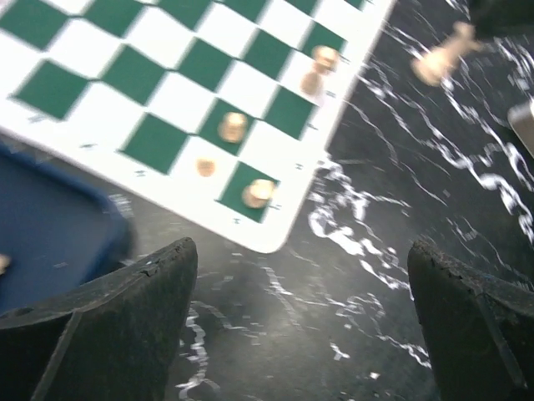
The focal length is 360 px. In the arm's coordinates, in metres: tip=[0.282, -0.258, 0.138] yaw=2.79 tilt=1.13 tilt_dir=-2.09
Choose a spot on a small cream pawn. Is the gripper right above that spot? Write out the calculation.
Small cream pawn: at (258, 192)
Where the gripper would land: (248, 263)
Offset right in the picture ≈ -0.002 m
Offset up in the picture ≈ 0.045 m
Picture right, in the arm's axes = (cos(yaw), sin(yaw)) = (cos(2.79), sin(2.79)) = (-0.939, 0.344)
Picture up, in the arm's axes = (-sin(yaw), cos(yaw)) = (-0.344, -0.939)
Move = offset right × picture right + offset up × picture up = -0.002 × (-0.939, 0.344) + 0.045 × (-0.344, -0.939) = (-0.014, -0.043) m
Target = tip + move = (0.282, -0.258) + (-0.014, -0.043) = (0.268, -0.301) m
Length of the move = √((-0.014)² + (-0.043)²) = 0.045 m
Lined up (within 0.02 m)? 0.045 ≥ 0.02, so no
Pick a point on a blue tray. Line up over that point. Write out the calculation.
Blue tray: at (37, 217)
Where the gripper would land: (248, 263)
Offset right in the picture ≈ -0.135 m
Offset up in the picture ≈ 0.025 m
Picture right, in the arm's axes = (cos(yaw), sin(yaw)) = (cos(2.79), sin(2.79)) = (-0.939, 0.344)
Picture up, in the arm's axes = (-sin(yaw), cos(yaw)) = (-0.344, -0.939)
Move = offset right × picture right + offset up × picture up = -0.135 × (-0.939, 0.344) + 0.025 × (-0.344, -0.939) = (0.118, -0.070) m
Target = tip + move = (0.282, -0.258) + (0.118, -0.070) = (0.400, -0.328) m
Length of the move = √(0.118² + (-0.070)²) = 0.137 m
Already lined up (within 0.02 m)? 0.137 ≥ 0.02, so no
